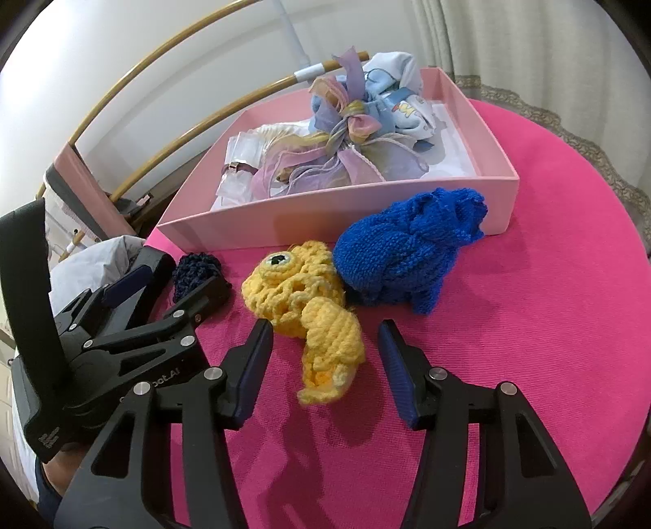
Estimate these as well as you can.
(1) From the camera, how far is the box wall seen at (325, 224)? A rough figure will do.
Solution: Approx. 6 inches
(2) How far is the eye from where the picture was taken? A rough figure will do.
Solution: Approx. 5 inches
(3) Does the camera see the surface at (157, 393) from a shorter distance than the surface at (501, 112)?
Solution: Yes
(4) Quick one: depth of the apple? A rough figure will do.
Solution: Not in this picture
(5) How far from the camera would you say the surface at (167, 84) is? A rough figure will do.
Solution: Approx. 35 inches
